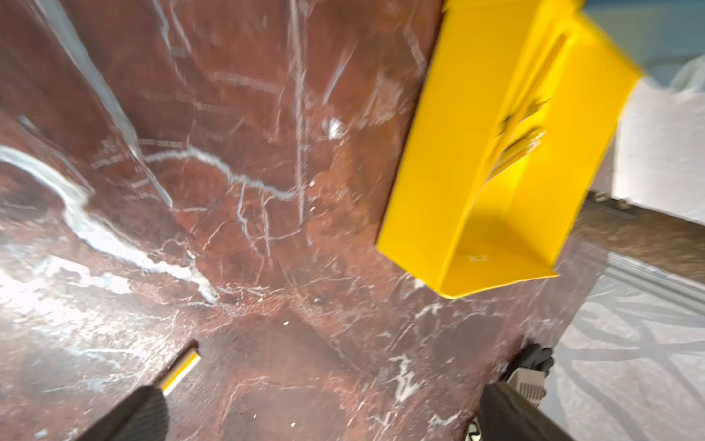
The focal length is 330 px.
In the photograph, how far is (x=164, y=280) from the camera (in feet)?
0.520

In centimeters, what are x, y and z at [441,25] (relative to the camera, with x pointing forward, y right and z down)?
(22.2, 5.7, -12.1)

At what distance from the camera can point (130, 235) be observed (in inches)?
5.56

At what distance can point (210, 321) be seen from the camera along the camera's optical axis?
0.603 ft

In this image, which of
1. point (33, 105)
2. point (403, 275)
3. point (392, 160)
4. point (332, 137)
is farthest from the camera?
point (403, 275)

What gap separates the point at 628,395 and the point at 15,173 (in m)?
0.958

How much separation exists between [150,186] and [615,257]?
3.066 feet

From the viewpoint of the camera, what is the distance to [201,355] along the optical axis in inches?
7.36

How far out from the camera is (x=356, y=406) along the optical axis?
31.6 centimetres

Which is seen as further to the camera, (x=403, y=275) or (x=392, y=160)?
(x=403, y=275)

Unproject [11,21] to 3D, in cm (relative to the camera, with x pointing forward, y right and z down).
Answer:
(9.7, -11.3, -6.2)

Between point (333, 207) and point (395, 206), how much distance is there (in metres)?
0.049

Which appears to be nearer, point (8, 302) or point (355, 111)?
point (8, 302)

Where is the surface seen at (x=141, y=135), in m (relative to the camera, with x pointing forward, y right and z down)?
(0.131, -0.091, -0.034)

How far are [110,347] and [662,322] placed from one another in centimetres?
96.0

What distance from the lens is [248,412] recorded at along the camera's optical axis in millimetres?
228

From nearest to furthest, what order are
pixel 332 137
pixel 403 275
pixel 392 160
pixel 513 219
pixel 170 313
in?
pixel 170 313 → pixel 332 137 → pixel 392 160 → pixel 403 275 → pixel 513 219

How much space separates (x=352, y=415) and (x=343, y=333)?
0.102 meters

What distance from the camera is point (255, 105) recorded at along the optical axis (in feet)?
0.523

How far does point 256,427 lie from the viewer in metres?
0.238

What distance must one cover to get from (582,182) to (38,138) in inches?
14.92

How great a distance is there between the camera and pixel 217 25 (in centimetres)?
13.7
